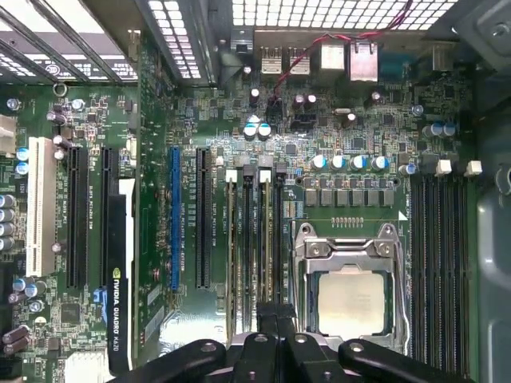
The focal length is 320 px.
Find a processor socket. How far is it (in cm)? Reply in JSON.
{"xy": [351, 300], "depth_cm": 20.4}
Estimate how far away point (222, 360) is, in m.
0.102
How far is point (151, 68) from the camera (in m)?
0.154
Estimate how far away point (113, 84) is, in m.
0.209
